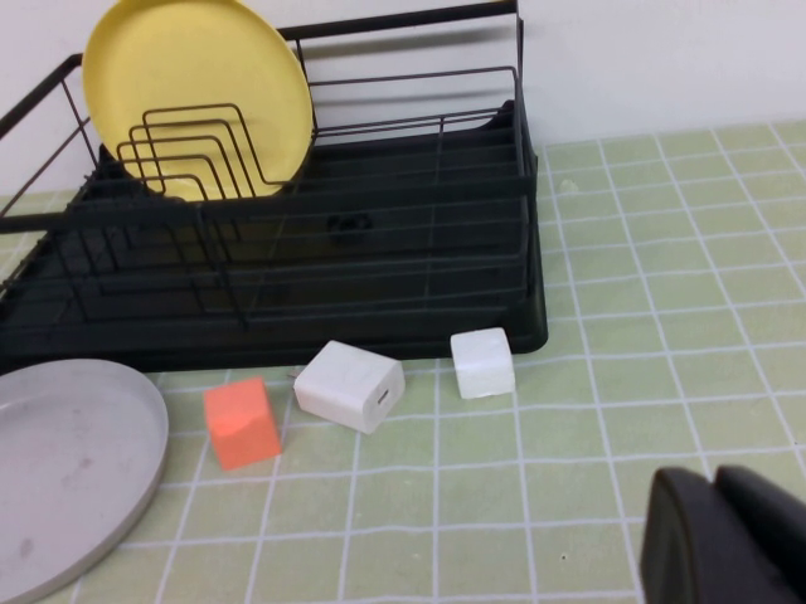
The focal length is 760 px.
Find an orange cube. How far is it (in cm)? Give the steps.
Position in the image: (239, 415)
Edge pixels: (230, 383), (251, 462)
Span in pixels = sqrt((251 - 230)^2 + (462 - 383)^2) = 82 px
True span ≈ 5.0 cm
Depth = focal length * true span / span in pixels = 760 * 5.0 / 82 = 46.3 cm
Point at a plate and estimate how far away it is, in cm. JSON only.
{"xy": [82, 422], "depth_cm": 51.5}
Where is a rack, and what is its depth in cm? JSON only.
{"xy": [398, 244], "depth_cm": 61.0}
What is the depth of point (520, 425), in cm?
47.0
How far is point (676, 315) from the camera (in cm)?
53.1
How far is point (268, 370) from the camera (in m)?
0.532
